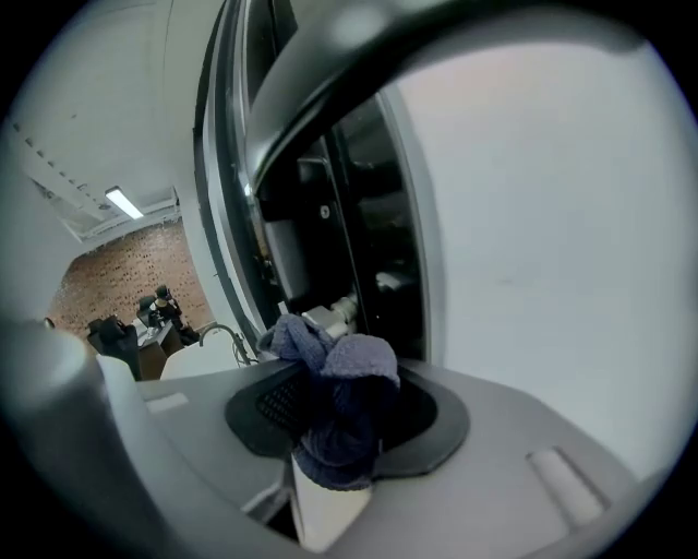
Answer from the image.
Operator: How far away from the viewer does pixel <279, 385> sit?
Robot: The estimated depth of pixel <279, 385> from the camera is 63 millimetres.
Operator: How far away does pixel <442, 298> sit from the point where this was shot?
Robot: From where the picture was taken, pixel <442, 298> is about 96 millimetres away.
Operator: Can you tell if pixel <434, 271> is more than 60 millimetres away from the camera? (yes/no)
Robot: yes
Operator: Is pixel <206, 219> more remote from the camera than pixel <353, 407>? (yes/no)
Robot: yes
